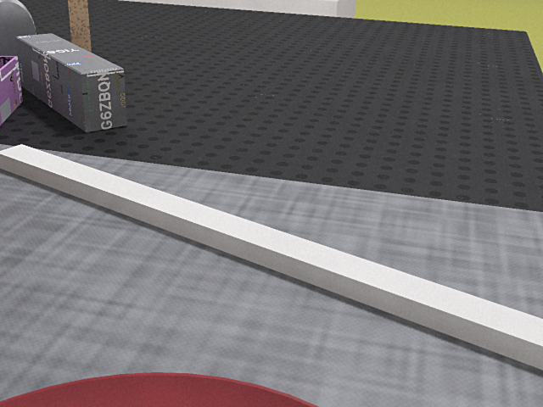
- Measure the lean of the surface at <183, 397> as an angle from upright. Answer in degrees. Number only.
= 60
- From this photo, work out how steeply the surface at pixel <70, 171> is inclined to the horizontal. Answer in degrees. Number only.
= 0
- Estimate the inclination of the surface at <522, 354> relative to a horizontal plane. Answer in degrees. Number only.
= 90
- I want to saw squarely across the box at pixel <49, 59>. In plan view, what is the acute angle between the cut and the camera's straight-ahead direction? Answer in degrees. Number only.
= 54
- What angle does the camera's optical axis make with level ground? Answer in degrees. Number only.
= 25
